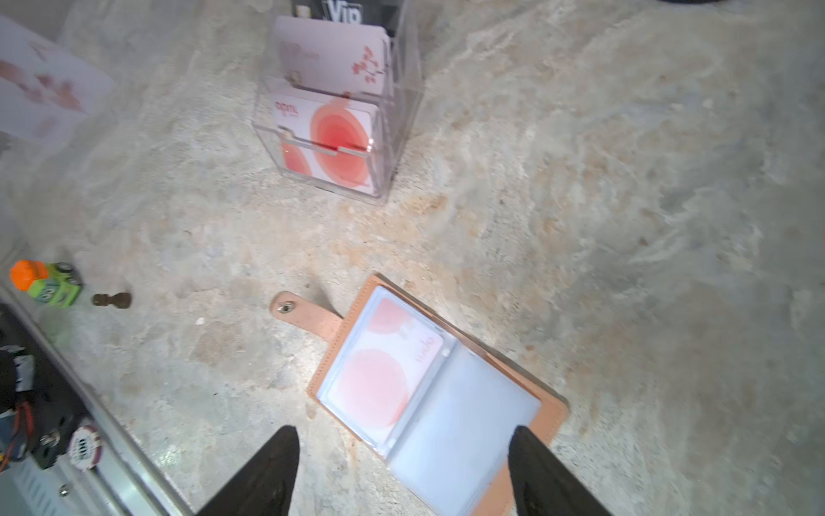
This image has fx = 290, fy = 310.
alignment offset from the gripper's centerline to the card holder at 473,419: Right: 2in, down: 3in.
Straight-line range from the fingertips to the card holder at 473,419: 5in.
